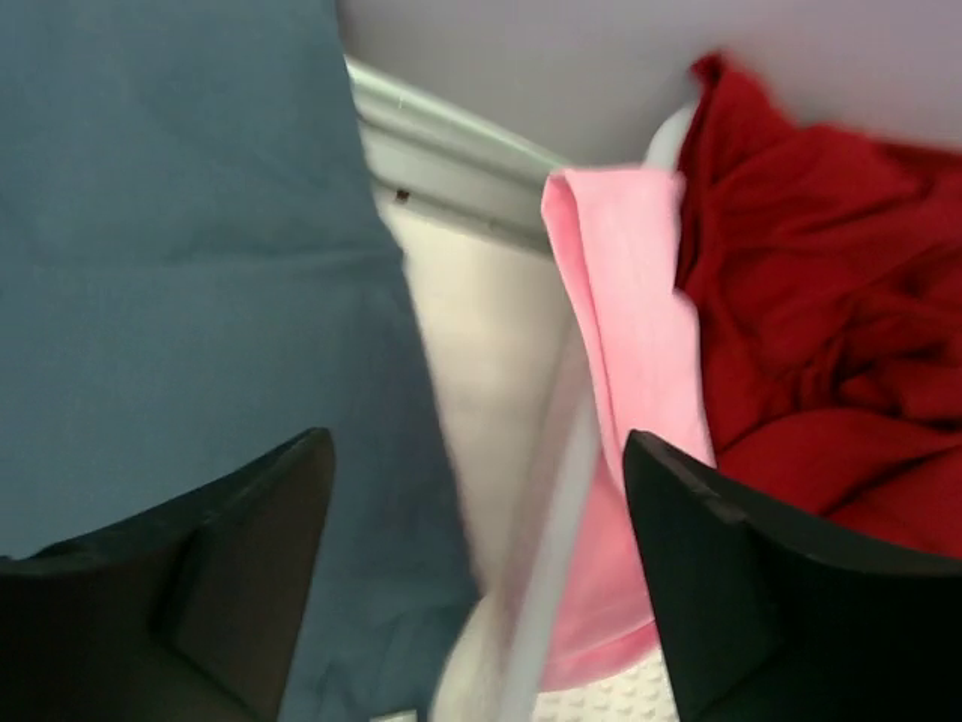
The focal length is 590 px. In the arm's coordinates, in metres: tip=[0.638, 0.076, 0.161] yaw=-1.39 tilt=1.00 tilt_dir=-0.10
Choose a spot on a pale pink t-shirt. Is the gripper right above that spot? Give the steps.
Pale pink t-shirt: pixel (632, 345)
Where the gripper would land: (361, 426)
Gap right in the image ≈ 0.077 m
Gap up in the image ≈ 0.031 m
Image right, in the arm's axes = (cos(yaw), sin(yaw)) = (cos(-1.39), sin(-1.39)) = (0.180, -0.984)
Image up, in the arm's axes = (-sin(yaw), cos(yaw)) = (0.984, 0.180)
Move = gap right × image right + gap up × image up = 0.077 × (0.180, -0.984) + 0.031 × (0.984, 0.180) = (0.044, -0.070) m
Target = tip + move = (0.638, 0.076) + (0.044, -0.070) = (0.682, 0.006) m
Distance to move = √(0.044² + (-0.070)²) = 0.083 m
Lined up (within 0.02 m)? 0.083 ≥ 0.02, so no
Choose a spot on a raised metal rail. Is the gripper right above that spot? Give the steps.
Raised metal rail: pixel (453, 166)
Where the gripper would land: (361, 426)
Gap right in the image ≈ 0.051 m
Gap up in the image ≈ 0.140 m
Image right, in the arm's axes = (cos(yaw), sin(yaw)) = (cos(-1.39), sin(-1.39)) = (0.180, -0.984)
Image up, in the arm's axes = (-sin(yaw), cos(yaw)) = (0.984, 0.180)
Move = gap right × image right + gap up × image up = 0.051 × (0.180, -0.984) + 0.140 × (0.984, 0.180) = (0.147, -0.025) m
Target = tip + move = (0.638, 0.076) + (0.147, -0.025) = (0.785, 0.051) m
Distance to move = √(0.147² + (-0.025)²) = 0.149 m
Lined up (within 0.02 m)? 0.149 ≥ 0.02, so no
